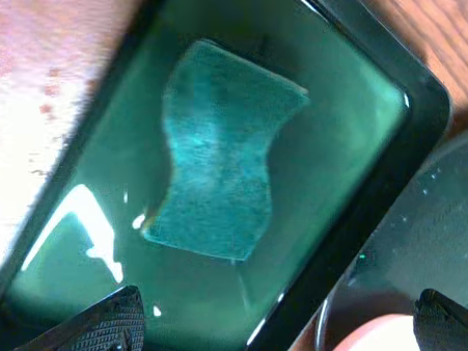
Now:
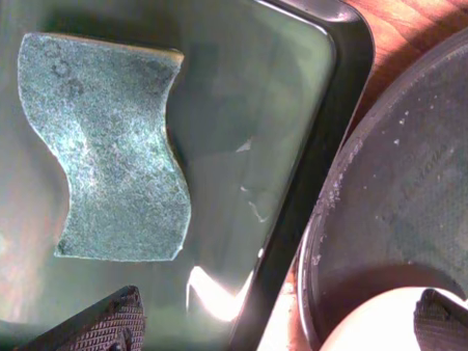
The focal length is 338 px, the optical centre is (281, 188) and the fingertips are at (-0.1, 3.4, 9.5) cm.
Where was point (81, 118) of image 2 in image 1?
[217, 123]
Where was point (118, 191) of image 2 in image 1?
[222, 191]
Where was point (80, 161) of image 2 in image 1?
[200, 158]
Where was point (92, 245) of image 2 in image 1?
[181, 235]
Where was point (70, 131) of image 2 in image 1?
[203, 131]
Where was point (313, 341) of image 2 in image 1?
out of view
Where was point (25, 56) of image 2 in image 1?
[190, 60]
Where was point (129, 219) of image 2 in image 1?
[220, 217]
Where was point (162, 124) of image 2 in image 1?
[271, 140]
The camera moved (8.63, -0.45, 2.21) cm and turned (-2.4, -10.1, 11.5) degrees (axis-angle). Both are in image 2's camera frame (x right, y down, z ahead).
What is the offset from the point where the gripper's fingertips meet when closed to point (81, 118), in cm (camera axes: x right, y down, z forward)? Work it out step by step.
Match in image 1: (217, 123)
Lens distortion: small
Corrected for the turn = (217, 123) rotated by (2.4, 10.1, -11.5) degrees = (264, 118)
Disparity in x = 264 - 81 = 183 px
Pixels from centre = 264 - 281 = -17 px
Depth = (focal length * move right - pixels from centre * move ahead) / disparity = (338 * 8.63 - (-17) * 2.21) / 183 = (2916.94 - (-37.57)) / 183 = 2954.51 / 183 = 16.1 cm
Right of the camera = (x - centre x) * depth / focal length = (81 - 281) * 16.1 / 338 = -9.5 cm
Down from the camera = (y - centre y) * depth / focal length = (118 - 188) * 16.1 / 338 = -3.3 cm
Offset = (right, down, depth) - fingertips = (-9.5, -3.3, 16.1) - (-0.1, 3.4, 9.5) = (-9.4, -6.7, 6.6) cm
Would closing now pinch that exact spot? no
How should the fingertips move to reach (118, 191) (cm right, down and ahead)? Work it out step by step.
Match in image 1: (222, 191)
Lens distortion: small
Corrected for the turn = (222, 191) rotated by (2.4, 10.1, -11.5) degrees = (282, 183)
Disparity in x = 282 - 118 = 164 px
Pixels from centre = 282 - 281 = 1 px
Depth = (focal length * move right - pixels from centre * move ahead) / disparity = (338 * 8.63 - 1 * 2.21) / 164 = (2916.94 - 2.21) / 164 = 2914.73 / 164 = 17.8 cm
Right of the camera = (x - centre x) * depth / focal length = (118 - 281) * 17.8 / 338 = -8.6 cm
Down from the camera = (y - centre y) * depth / focal length = (191 - 188) * 17.8 / 338 = 0.2 cm
Offset = (right, down, depth) - fingertips = (-8.6, 0.2, 17.8) - (-0.1, 3.4, 9.5) = (-8.5, -3.2, 8.3) cm
Would closing now pinch that exact spot? no
